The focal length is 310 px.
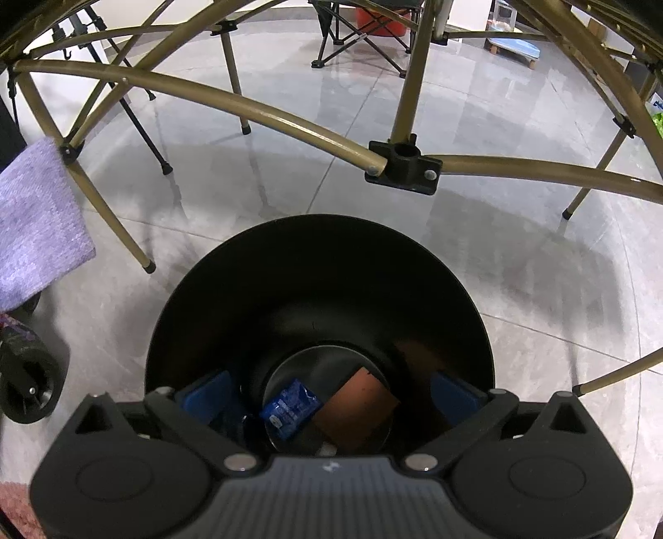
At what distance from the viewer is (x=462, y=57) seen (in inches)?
38.04

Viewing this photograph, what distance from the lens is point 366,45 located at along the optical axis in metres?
0.96

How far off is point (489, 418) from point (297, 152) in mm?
676

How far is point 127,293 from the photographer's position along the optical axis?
48.9 centimetres

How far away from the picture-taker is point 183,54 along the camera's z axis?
104.6 cm

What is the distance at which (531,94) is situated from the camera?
0.86m

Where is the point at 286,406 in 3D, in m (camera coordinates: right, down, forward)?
(-0.061, 0.140, 0.386)

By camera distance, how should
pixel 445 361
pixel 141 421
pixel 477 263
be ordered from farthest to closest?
pixel 477 263 > pixel 445 361 > pixel 141 421

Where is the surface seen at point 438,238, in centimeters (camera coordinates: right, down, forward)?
(19.0, -11.2, 52.9)

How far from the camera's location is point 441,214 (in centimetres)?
55.2

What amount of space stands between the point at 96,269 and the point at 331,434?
0.58 metres

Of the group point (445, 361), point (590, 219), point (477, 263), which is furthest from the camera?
point (590, 219)

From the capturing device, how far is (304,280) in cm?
26.4

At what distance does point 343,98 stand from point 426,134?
266 mm

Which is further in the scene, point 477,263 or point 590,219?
point 590,219

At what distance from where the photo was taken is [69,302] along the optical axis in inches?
19.03

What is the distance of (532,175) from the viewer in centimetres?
15.0

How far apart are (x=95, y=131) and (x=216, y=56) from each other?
620 mm

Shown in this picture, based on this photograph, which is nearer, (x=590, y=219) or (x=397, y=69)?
(x=590, y=219)

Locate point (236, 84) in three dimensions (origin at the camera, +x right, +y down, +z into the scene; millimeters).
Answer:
(-213, -474, 534)

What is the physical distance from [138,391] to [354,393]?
349mm

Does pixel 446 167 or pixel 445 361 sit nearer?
pixel 446 167

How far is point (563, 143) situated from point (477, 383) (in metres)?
1.03
